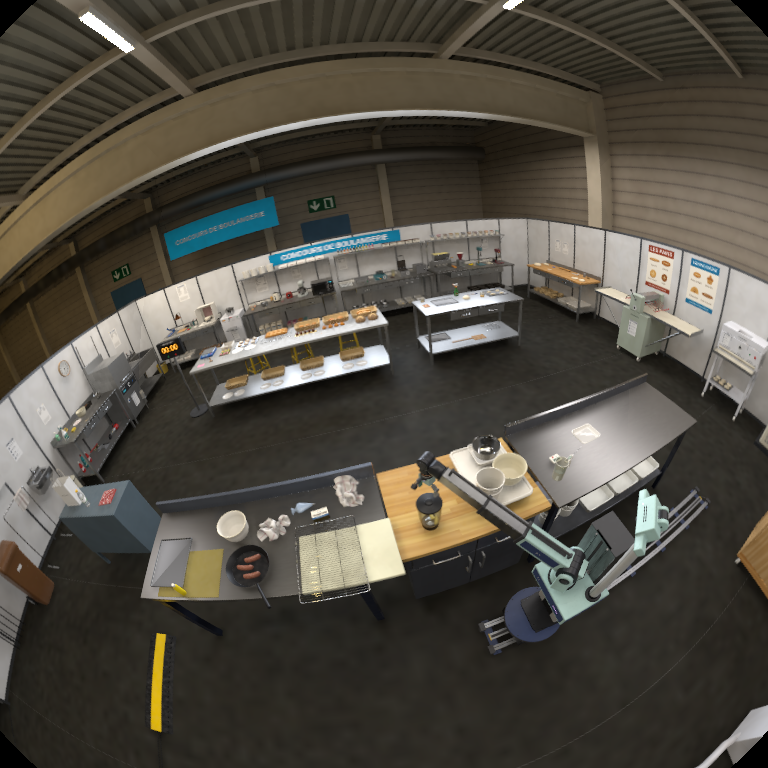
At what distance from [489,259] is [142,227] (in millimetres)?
11930

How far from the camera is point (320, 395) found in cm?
481.3

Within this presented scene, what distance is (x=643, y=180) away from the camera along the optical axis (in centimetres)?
393.9

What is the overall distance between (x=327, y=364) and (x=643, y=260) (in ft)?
20.691

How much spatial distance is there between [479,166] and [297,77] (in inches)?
370.23

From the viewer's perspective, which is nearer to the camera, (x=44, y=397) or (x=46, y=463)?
(x=46, y=463)

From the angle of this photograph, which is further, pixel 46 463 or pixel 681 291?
pixel 681 291

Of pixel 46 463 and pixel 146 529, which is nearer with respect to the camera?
pixel 146 529

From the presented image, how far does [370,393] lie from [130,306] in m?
6.692

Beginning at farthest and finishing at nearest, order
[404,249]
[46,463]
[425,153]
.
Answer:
[425,153], [404,249], [46,463]

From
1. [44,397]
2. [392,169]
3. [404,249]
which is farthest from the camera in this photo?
[392,169]

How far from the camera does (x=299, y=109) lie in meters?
3.552

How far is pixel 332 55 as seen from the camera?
3.211 m

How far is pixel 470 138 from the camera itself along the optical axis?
30.808 feet

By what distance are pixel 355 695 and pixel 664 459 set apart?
3891mm

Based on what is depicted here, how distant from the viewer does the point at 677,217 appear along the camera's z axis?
3.553 metres

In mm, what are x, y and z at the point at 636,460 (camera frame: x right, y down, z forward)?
(1833, 555, 1697)

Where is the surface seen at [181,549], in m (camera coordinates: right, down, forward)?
(-1.400, 1.144, 1.626)

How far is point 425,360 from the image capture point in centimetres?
528.9

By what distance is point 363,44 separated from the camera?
2.917 meters

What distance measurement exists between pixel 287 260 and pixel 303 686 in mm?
7544

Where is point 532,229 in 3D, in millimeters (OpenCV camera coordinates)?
(4127, -4294, 7261)

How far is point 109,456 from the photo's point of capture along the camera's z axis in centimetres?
405.2
